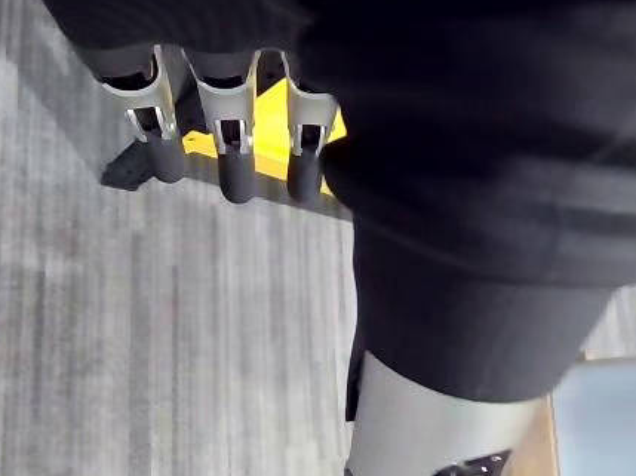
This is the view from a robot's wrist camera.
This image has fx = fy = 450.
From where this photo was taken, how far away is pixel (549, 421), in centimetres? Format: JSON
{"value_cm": 108}
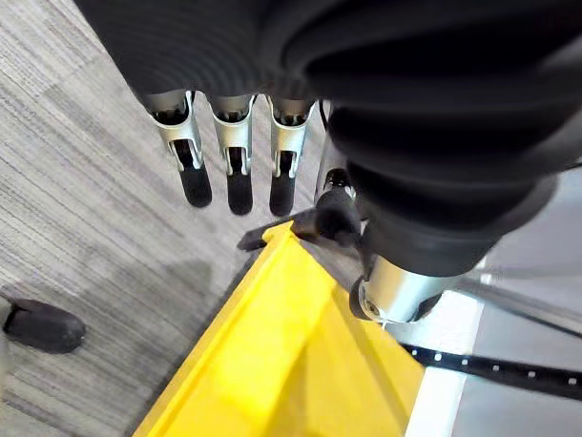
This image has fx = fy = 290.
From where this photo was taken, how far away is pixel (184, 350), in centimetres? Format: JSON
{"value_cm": 57}
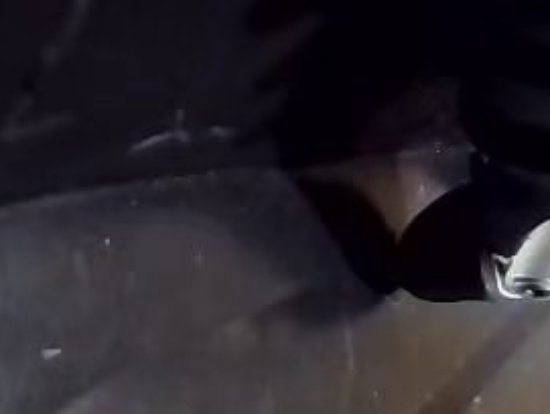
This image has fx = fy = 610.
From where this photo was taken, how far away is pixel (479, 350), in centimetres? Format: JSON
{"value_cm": 12}
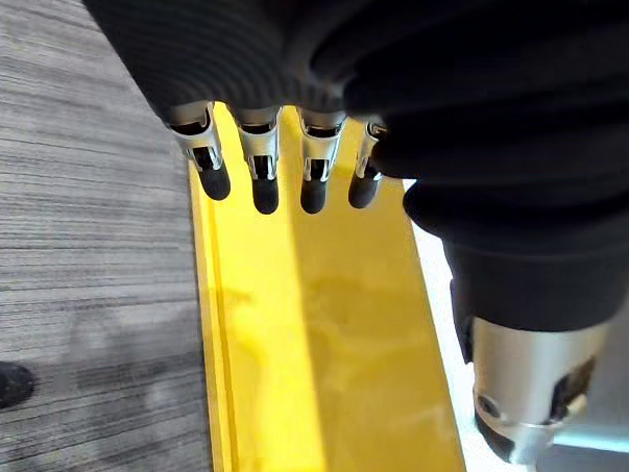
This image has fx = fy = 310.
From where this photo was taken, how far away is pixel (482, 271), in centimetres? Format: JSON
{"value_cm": 7}
